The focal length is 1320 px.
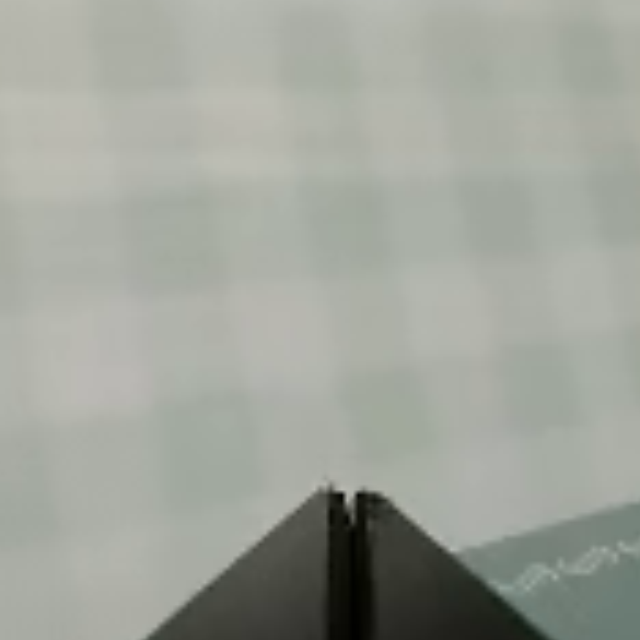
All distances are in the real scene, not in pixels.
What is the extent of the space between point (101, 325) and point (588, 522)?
0.224 m

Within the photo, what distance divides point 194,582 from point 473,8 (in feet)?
0.964

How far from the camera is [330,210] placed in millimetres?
526

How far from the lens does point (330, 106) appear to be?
0.539m

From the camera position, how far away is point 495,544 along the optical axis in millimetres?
522

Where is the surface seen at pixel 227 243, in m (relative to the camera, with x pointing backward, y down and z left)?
(-0.497, -0.029, 0.035)

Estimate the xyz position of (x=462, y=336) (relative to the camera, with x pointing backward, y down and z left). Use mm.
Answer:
(-543, 7, -59)

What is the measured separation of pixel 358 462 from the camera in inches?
19.72

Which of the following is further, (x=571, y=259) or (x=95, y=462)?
(x=571, y=259)

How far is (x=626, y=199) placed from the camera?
2.011 ft

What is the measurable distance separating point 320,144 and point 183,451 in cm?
14.3

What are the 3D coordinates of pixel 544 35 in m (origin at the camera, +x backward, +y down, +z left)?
(-0.614, -0.133, -0.105)

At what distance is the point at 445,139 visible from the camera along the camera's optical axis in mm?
566

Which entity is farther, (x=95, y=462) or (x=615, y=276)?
(x=615, y=276)

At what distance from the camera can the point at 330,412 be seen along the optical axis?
50.1 cm

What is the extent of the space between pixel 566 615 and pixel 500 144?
206 mm

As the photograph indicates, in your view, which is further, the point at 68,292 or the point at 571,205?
the point at 571,205

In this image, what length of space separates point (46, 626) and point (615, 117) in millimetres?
360

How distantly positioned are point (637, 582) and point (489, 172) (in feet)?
0.617

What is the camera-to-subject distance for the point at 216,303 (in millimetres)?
488

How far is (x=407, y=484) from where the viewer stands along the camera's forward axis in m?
0.509
